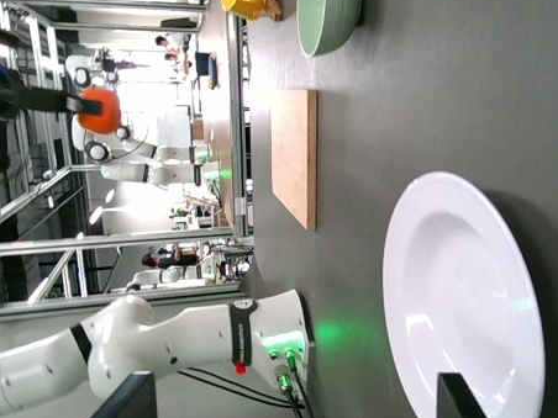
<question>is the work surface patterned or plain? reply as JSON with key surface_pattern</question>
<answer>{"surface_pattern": "plain"}</answer>
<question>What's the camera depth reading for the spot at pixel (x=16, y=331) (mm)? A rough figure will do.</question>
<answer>1398</answer>
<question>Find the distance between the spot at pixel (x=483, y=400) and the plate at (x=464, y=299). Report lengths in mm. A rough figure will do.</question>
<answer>77</answer>
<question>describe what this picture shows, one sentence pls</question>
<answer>A sideways view of a grey tabletop with a white plate, a wooden board and a green bowl, with white robot arms and a busy lab behind.</answer>
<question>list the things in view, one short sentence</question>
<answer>I can see a white plate, a wooden board, a green bowl, part of something yellow, robot arms, metal framing and people in the background.</answer>
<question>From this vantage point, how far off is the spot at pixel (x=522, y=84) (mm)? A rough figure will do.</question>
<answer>304</answer>
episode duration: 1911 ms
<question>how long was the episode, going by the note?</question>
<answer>1911 ms</answer>
